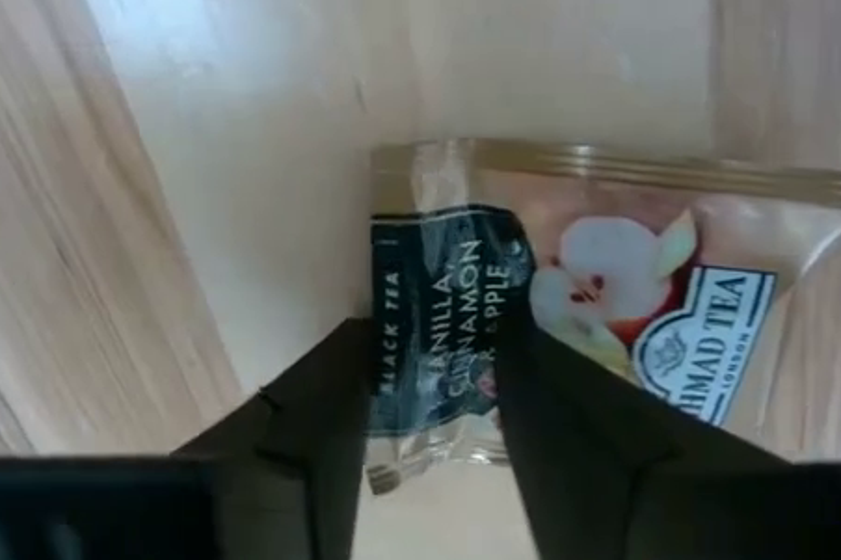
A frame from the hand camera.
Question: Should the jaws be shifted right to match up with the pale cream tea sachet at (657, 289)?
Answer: Yes.

